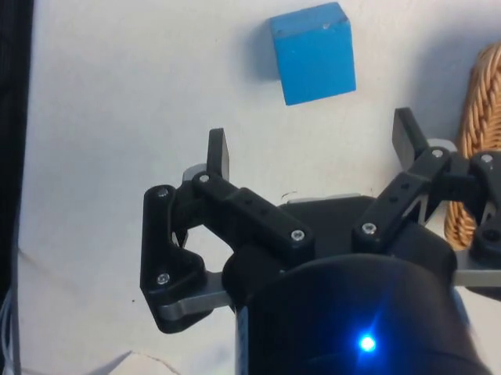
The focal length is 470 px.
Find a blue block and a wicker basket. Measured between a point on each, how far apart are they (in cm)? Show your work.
Blue block: at (311, 37), depth ≈ 30.9 cm
Wicker basket: at (481, 123), depth ≈ 33.3 cm
Offset across the image ≈ 13.1 cm
Depth offset = 33.3 − 30.9 = 2.4 cm
Distance = √(offset across the image² + depth offset²) = √(13.1² + 2.4²) = 13.3 cm
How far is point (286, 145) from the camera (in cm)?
41.2
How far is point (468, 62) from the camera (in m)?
0.373
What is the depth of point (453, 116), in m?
0.399
